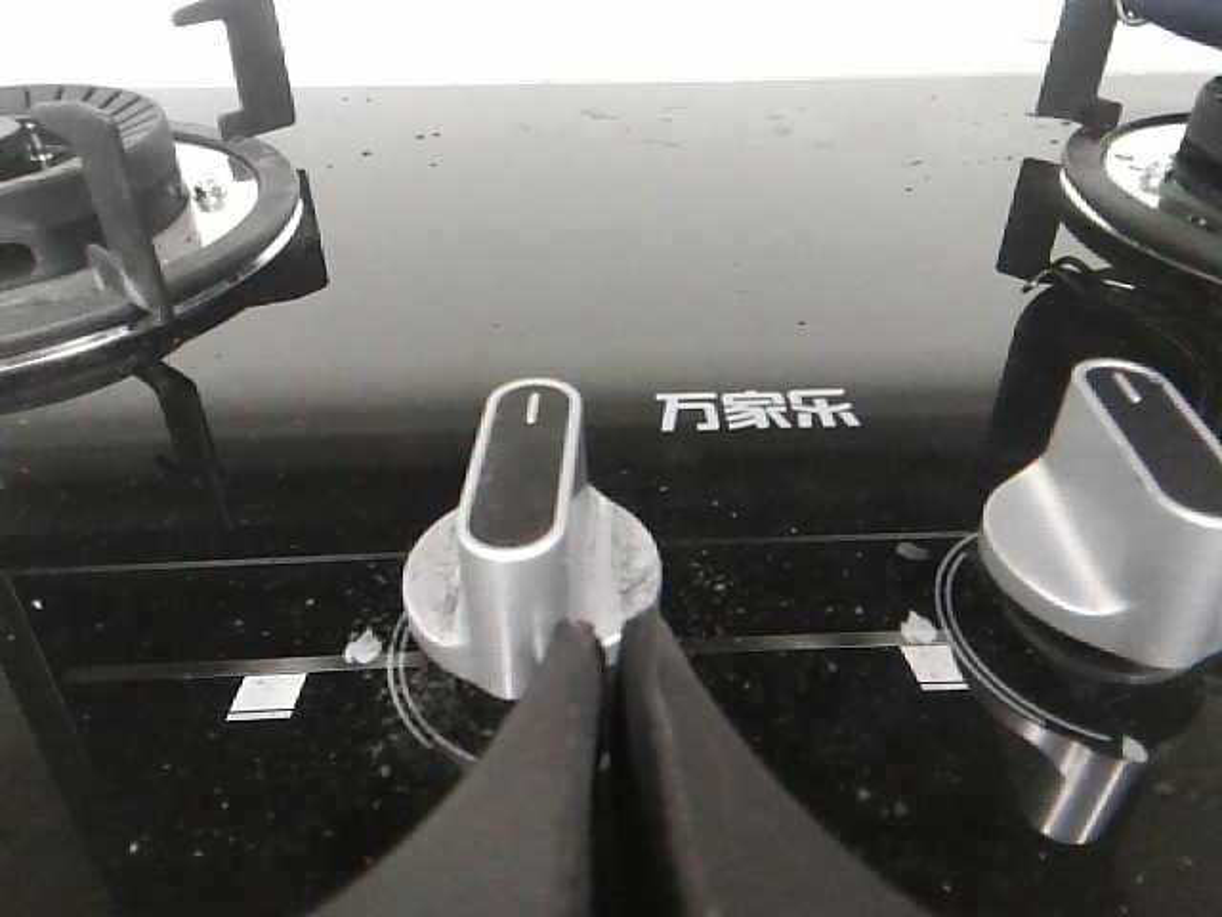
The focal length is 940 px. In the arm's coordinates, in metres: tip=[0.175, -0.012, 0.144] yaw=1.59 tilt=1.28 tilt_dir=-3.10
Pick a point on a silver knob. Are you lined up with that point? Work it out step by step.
Silver knob: pixel (526, 526)
Spot straight below the gripper: (613, 851)
Gap right in the image ≈ -0.012 m
Gap up in the image ≈ 0.022 m
Image right, in the arm's axes = (cos(yaw), sin(yaw)) = (cos(1.59), sin(1.59)) = (-0.019, 1.000)
Image up, in the arm's axes = (-sin(yaw), cos(yaw)) = (-1.000, -0.019)
Move = gap right × image right + gap up × image up = -0.012 × (-0.019, 1.000) + 0.022 × (-1.000, -0.019) = (-0.022, -0.012) m
New position = tip + move = (0.175, -0.012) + (-0.022, -0.012) = (0.153, -0.024) m
Distance to move = √((-0.022)² + (-0.012)²) = 0.025 m
Lined up (within 0.02 m)? 0.025 ≥ 0.02, so no
